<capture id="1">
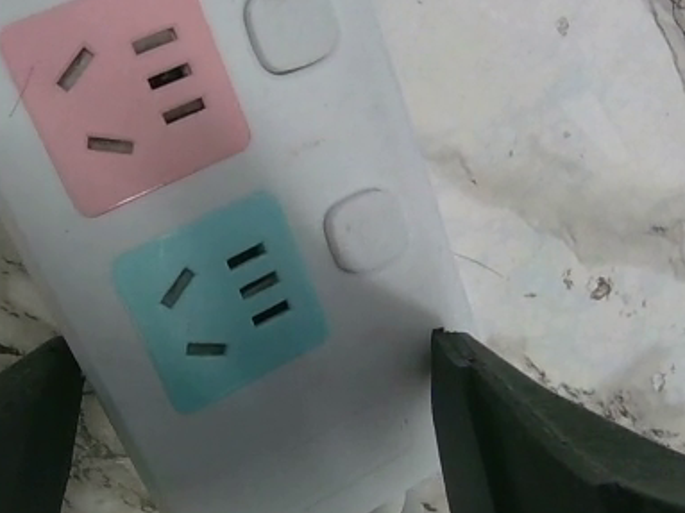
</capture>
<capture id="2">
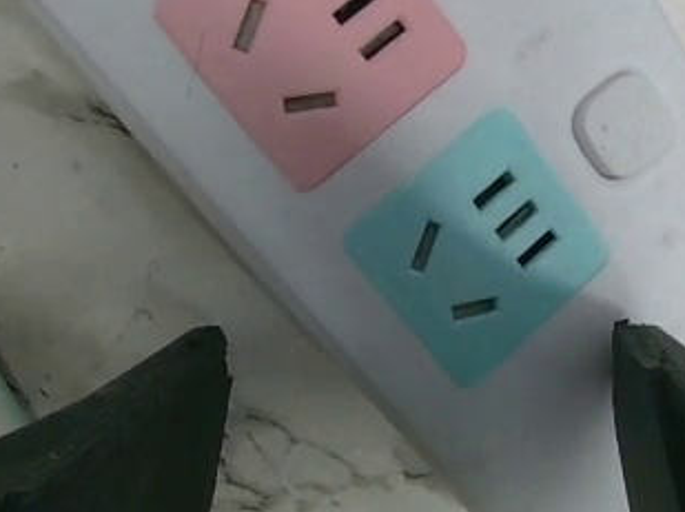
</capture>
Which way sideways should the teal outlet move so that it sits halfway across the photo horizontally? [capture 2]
left
